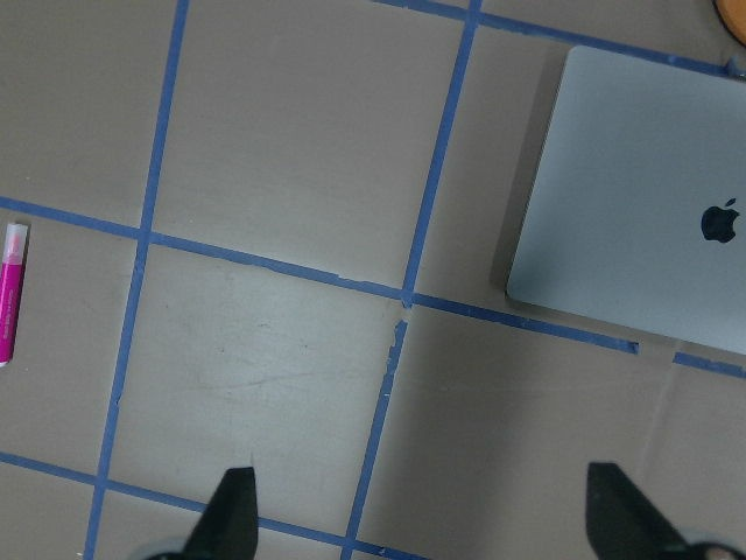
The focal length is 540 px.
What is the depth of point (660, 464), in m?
0.49
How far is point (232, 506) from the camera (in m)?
0.12
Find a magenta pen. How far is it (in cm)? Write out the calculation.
Position in the image: (12, 274)
Edge pixels: (2, 365), (16, 224)
Span in the image = √((16 - 2)² + (365 - 224)²) = 142 px
Physical span ≈ 13.2 cm
Depth = focal length · physical span / span in the image = 540 · 13.2 / 142 = 50.2 cm
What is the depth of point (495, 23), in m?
0.45
